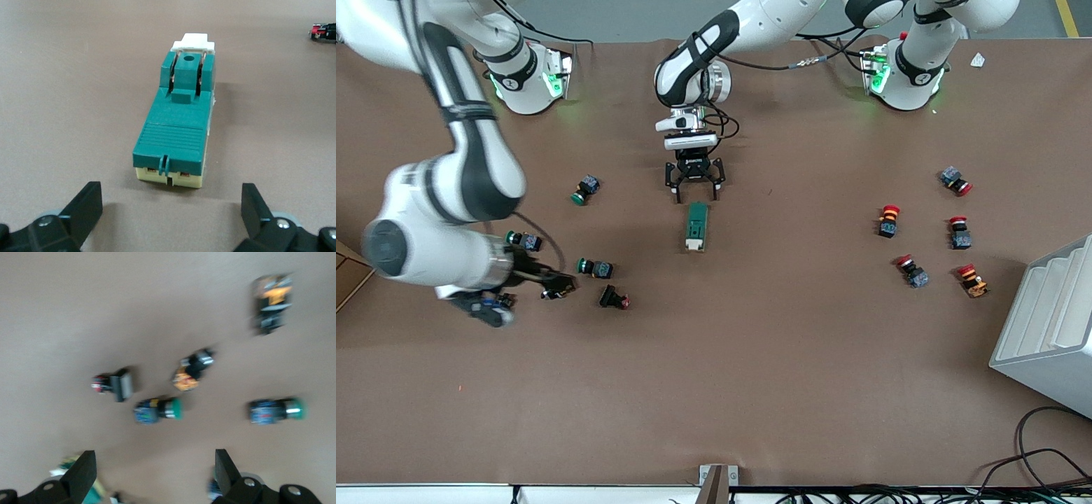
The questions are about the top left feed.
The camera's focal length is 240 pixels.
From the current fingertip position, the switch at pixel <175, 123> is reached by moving 0.3 centimetres to the right, 5.1 centimetres up and 0.3 centimetres forward.
